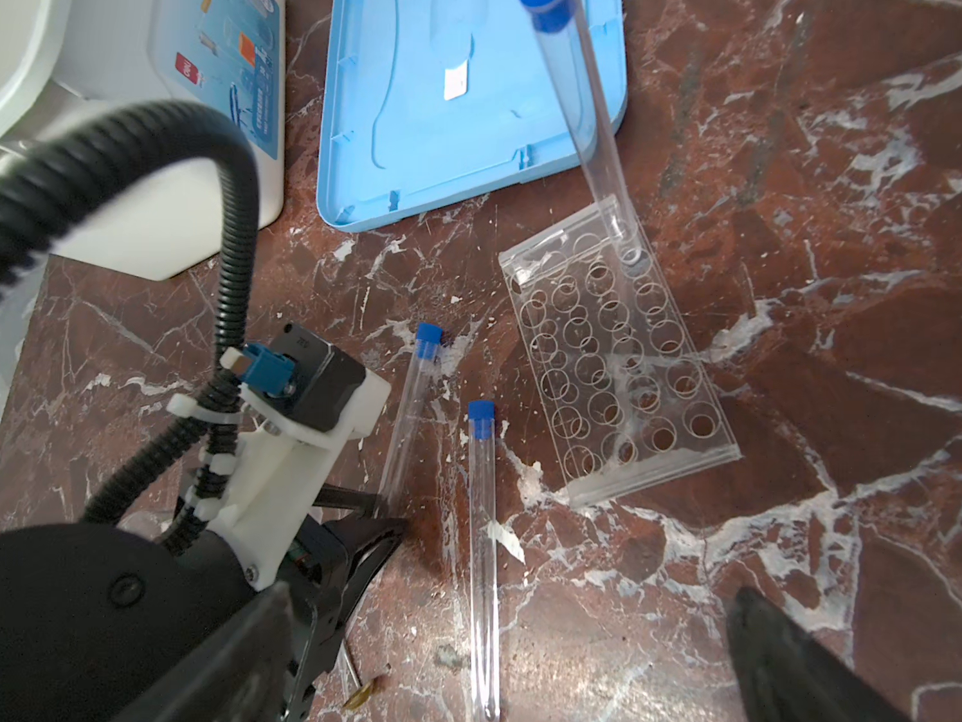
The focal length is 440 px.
From fingertips to the test tube located at (483, 551), what's the distance? [cm] It's 16.4 cm.
